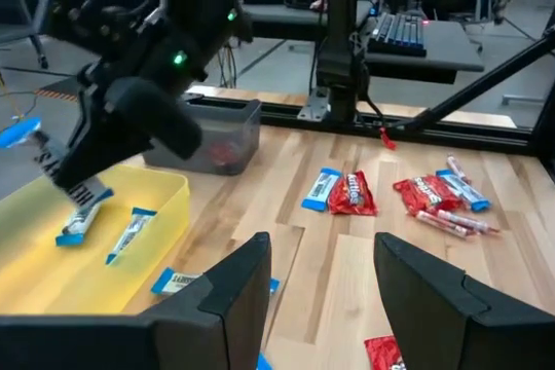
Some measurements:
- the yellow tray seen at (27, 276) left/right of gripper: Left.
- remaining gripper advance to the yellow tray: 8 inches.
